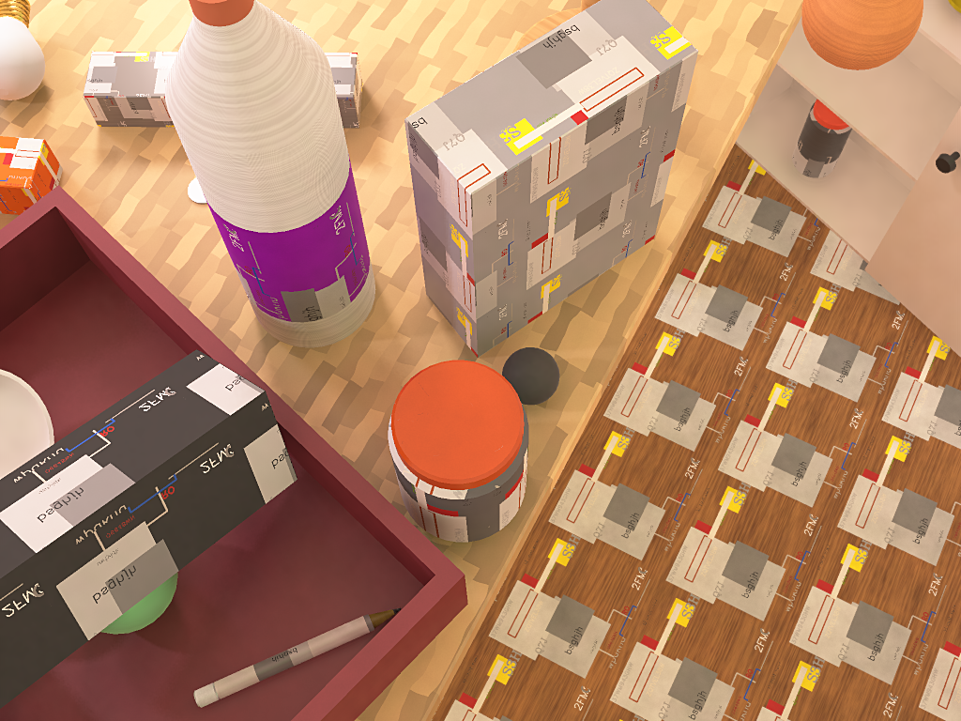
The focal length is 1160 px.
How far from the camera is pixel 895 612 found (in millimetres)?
1660

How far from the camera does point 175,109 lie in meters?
0.595

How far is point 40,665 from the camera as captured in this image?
23.77 inches

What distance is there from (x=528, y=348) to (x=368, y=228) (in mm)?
164

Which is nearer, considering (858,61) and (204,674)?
(858,61)

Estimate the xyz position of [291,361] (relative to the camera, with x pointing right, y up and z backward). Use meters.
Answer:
(-0.131, -0.001, -0.798)

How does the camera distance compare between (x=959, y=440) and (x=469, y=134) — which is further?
(x=959, y=440)

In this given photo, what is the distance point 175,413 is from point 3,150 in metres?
0.307

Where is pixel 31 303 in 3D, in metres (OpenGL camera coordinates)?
(-0.316, 0.040, -0.813)

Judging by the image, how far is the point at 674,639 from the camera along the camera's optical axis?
5.408ft

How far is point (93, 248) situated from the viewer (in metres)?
0.773

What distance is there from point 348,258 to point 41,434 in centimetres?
22.2

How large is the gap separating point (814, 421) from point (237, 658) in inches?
49.76

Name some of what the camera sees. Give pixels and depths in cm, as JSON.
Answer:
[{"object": "pen", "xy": [290, 657], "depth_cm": 70.1}, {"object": "jar", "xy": [460, 450], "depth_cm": 64.7}]

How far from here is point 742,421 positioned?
1.785 metres

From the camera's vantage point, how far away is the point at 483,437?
65.0cm

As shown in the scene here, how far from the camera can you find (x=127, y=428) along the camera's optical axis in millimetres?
643

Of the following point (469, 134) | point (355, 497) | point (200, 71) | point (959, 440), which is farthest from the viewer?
point (959, 440)
